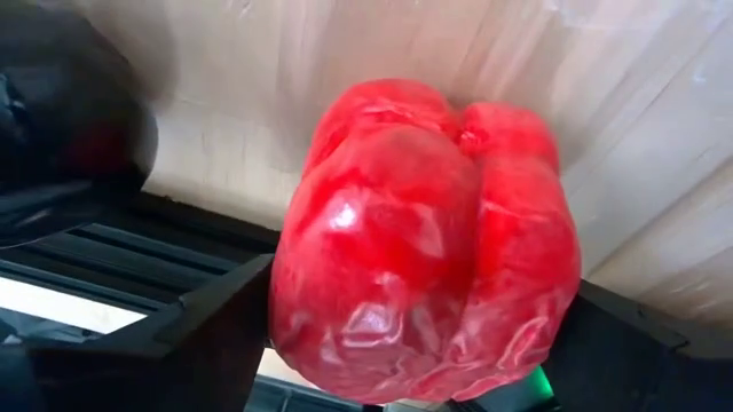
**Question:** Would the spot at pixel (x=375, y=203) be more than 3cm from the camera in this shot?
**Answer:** Yes

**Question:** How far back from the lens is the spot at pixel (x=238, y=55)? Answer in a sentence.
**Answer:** Along the camera's viewing axis, the spot at pixel (x=238, y=55) is 10.6cm out.

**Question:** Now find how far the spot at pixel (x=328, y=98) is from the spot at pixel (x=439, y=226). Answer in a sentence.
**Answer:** In the real scene, the spot at pixel (x=439, y=226) and the spot at pixel (x=328, y=98) are separated by 6.2cm, point to point.

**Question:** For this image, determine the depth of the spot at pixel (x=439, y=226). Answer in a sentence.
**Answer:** From where the picture was taken, the spot at pixel (x=439, y=226) is about 6.7cm away.

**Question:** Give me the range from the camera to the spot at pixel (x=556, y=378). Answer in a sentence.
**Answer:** From the lens, the spot at pixel (x=556, y=378) is about 8.5cm away.

